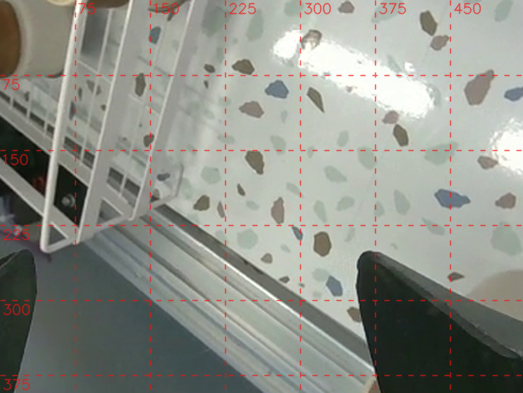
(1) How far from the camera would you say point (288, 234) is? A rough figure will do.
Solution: 17in
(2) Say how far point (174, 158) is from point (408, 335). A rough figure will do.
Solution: 15in
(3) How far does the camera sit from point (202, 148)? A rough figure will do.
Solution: 18in
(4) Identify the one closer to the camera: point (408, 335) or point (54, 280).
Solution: point (408, 335)
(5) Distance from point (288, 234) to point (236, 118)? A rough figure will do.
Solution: 4in
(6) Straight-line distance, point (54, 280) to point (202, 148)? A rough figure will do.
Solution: 11in
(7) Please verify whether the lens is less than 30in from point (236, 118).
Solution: yes
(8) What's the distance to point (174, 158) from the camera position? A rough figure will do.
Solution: 18in
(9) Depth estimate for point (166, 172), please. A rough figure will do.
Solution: 19in
